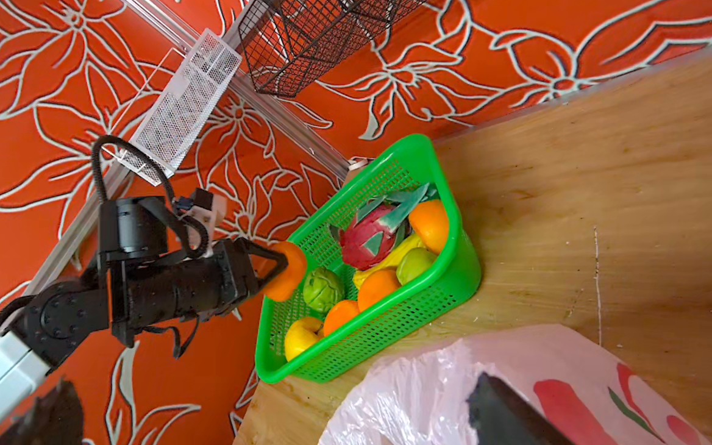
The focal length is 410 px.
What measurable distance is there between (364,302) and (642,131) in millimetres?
364

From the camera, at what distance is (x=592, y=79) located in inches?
23.26

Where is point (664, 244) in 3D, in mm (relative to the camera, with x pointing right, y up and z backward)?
(266, -13, -428)

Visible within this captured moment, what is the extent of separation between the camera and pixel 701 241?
0.409 metres

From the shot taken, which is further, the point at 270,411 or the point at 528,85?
the point at 270,411

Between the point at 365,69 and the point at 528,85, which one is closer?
the point at 528,85

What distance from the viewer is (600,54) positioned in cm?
55.9

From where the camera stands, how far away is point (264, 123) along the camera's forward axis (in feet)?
2.946

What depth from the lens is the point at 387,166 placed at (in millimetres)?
672

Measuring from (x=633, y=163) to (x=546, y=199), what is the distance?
89 mm

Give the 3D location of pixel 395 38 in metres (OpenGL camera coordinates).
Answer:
(0.059, 0.275, -0.641)

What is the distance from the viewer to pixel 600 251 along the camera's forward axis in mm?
465

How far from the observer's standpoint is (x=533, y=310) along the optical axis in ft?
1.580

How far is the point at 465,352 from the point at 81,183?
0.694m

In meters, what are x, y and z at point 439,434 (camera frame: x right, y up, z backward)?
(0.038, -0.096, -0.229)

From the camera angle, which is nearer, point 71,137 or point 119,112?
point 71,137

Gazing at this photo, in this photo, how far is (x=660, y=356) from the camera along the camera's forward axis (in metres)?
0.390

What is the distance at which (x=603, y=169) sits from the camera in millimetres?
506

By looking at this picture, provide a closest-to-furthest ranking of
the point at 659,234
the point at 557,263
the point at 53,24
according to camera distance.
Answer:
the point at 659,234
the point at 557,263
the point at 53,24

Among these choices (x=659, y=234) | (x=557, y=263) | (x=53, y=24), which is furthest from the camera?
(x=53, y=24)

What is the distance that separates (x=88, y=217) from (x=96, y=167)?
200 millimetres

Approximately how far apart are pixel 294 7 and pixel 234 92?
0.967 feet

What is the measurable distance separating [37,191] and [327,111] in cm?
56.7
